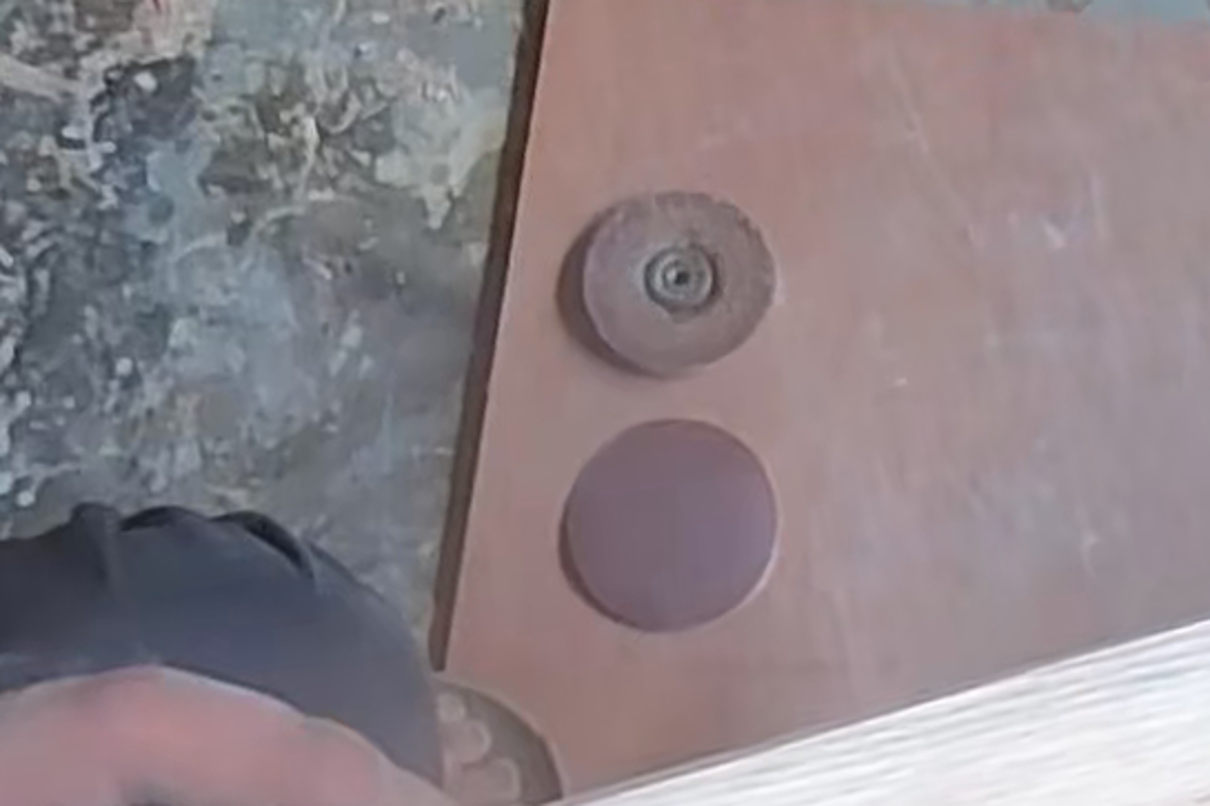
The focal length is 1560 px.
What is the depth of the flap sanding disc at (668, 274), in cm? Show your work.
Endpoints: (561, 288), (775, 288)
Physical span ≈ 10.5 cm
Span in the image = 775 - 561 = 214 px
Depth = focal length * physical span / span in the image = 1560 * 10.5 / 214 = 76.5 cm
